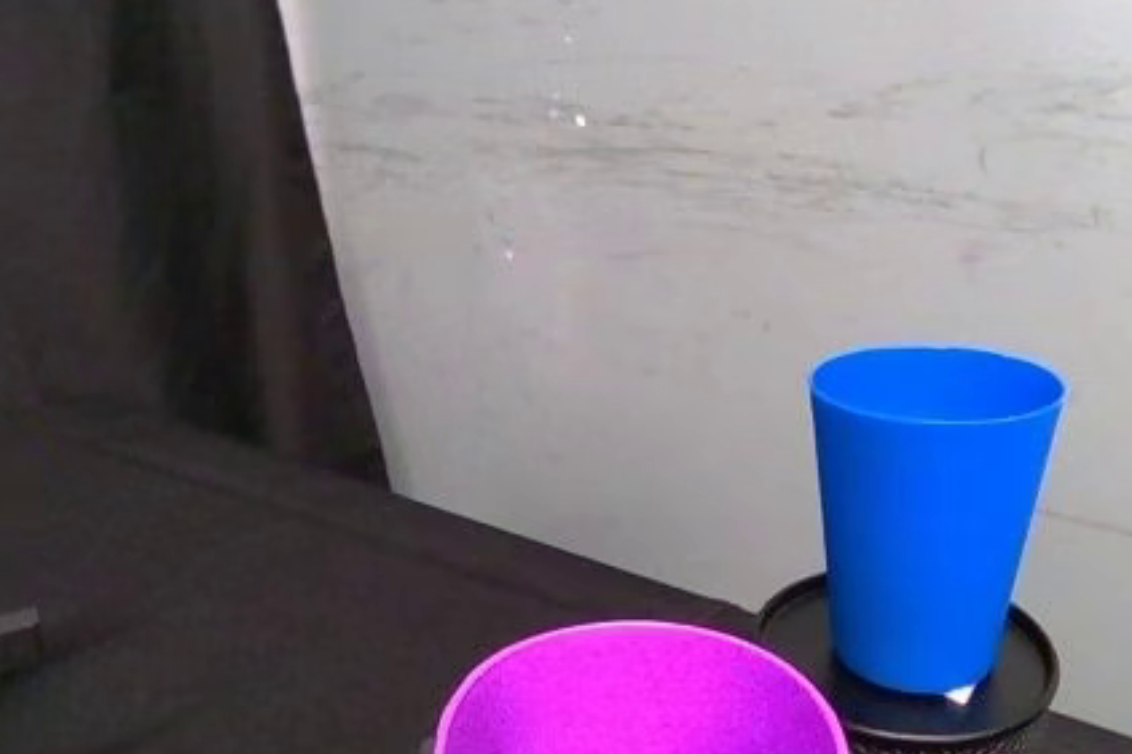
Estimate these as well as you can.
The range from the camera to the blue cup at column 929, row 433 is 25 cm.
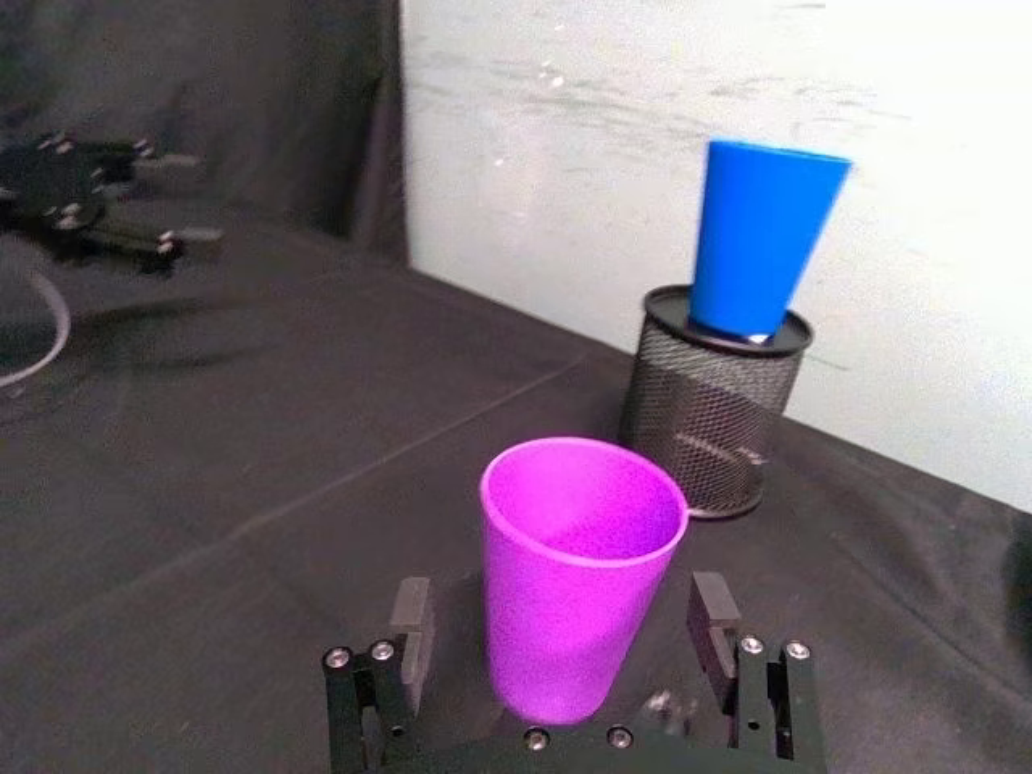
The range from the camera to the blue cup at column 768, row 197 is 26 cm.
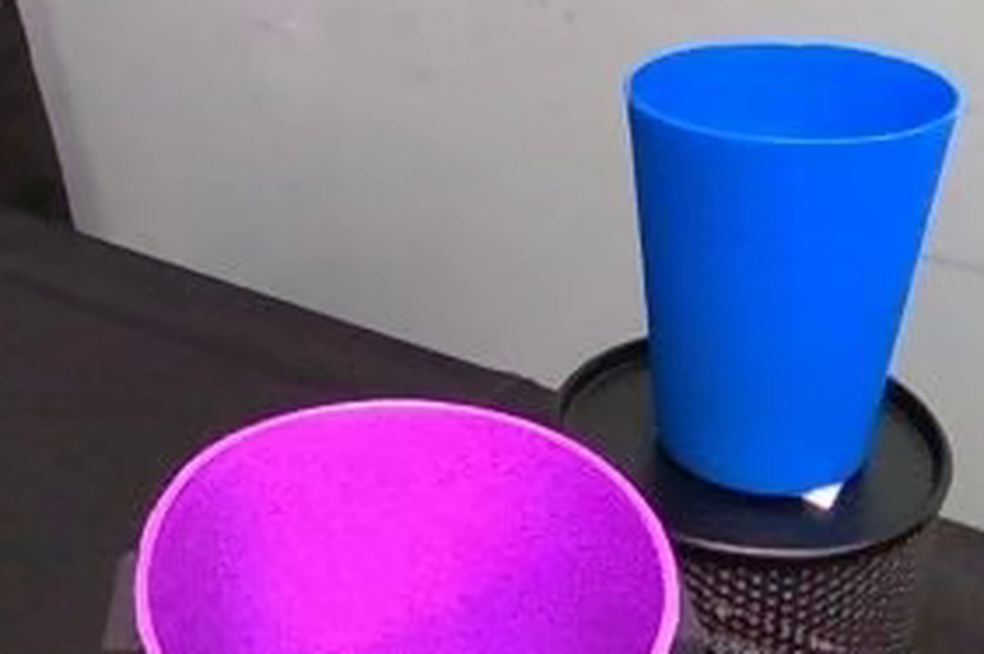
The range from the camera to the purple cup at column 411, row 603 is 16 cm.
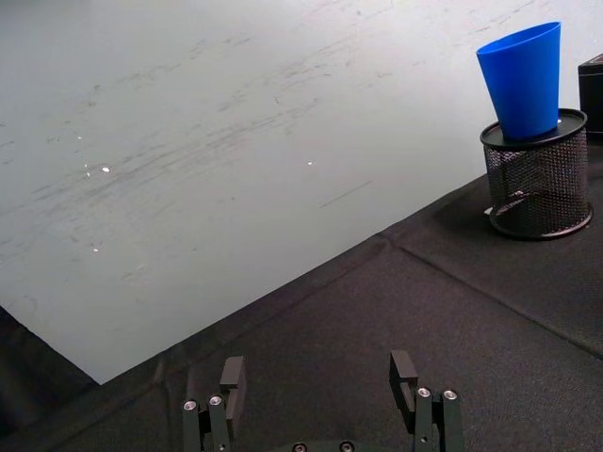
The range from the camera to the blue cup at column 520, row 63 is 29 cm.
